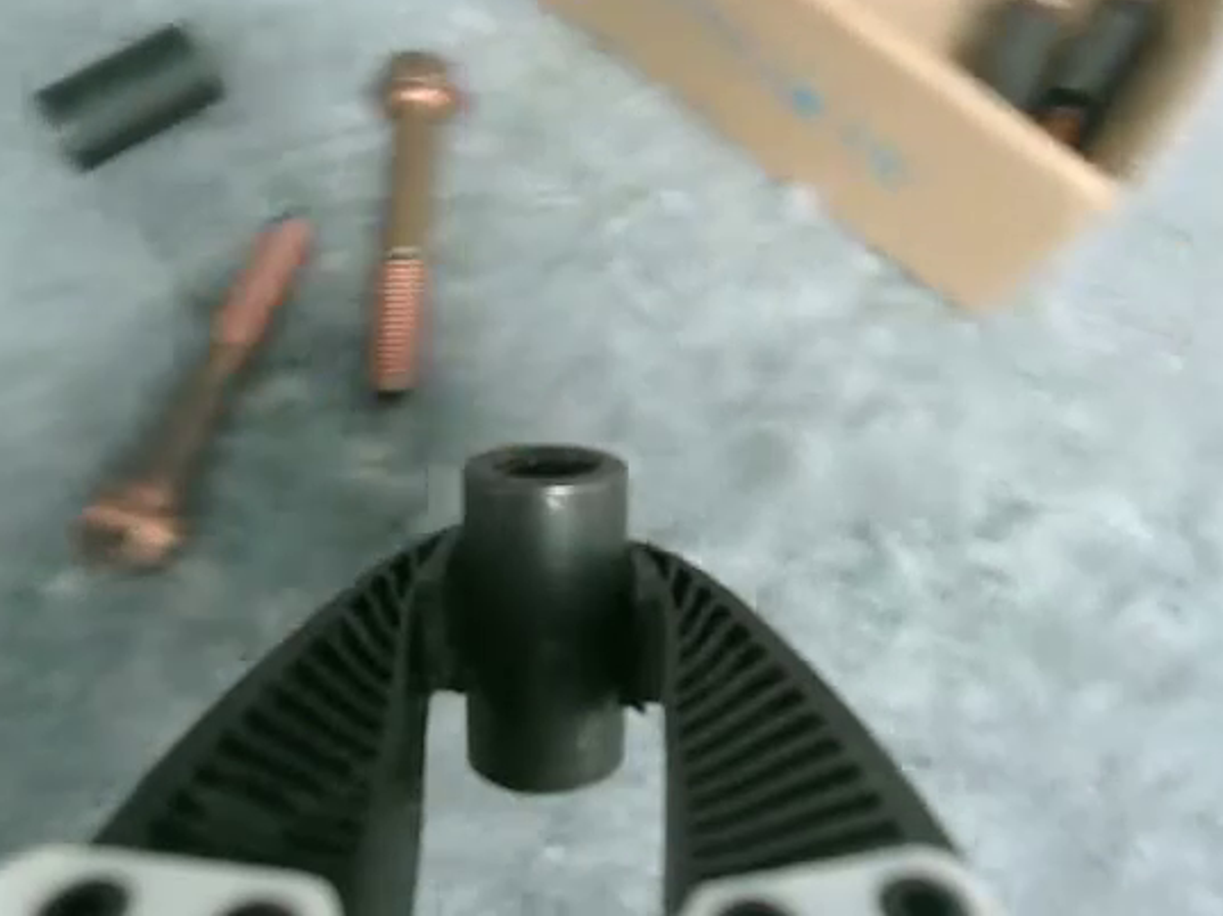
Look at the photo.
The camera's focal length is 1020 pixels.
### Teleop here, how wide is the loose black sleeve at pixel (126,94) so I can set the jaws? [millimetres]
19 millimetres wide.

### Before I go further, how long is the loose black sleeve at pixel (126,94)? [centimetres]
Roughly 3.4 centimetres.

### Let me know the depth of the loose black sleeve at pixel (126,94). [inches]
Estimated at 8.2 inches.

